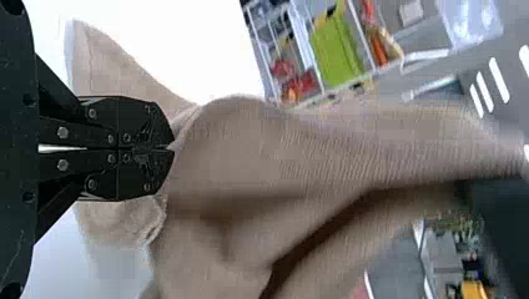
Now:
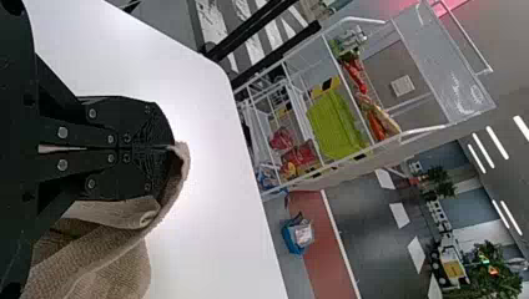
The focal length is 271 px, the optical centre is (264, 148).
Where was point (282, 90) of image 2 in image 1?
[284, 16]
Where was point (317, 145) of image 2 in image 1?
[318, 72]
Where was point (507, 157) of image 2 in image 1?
[506, 100]
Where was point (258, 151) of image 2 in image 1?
hidden
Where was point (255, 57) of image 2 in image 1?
out of view
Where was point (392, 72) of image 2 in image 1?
out of view
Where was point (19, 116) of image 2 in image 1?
on the gripper
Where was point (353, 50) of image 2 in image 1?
out of view
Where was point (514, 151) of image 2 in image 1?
[515, 91]
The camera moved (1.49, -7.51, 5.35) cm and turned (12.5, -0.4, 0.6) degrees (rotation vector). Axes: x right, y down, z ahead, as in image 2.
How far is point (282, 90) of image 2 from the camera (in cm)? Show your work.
Same point in image 1: (284, 16)
Lens distortion: small
Without the rotation = (284, 16) rotated by (-12.5, 0.4, -0.6) degrees = (283, 83)
Disparity in y = 83 - 90 = -7 px, too small to triangulate
Estimated depth: about 248.7 cm
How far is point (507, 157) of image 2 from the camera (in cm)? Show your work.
Same point in image 1: (506, 100)
Lens distortion: small
Without the rotation = (506, 100) rotated by (-12.5, 0.4, -0.6) degrees = (505, 157)
Disparity in x = 505 - 507 = -2 px, too small to triangulate
Estimated depth: about 664.5 cm
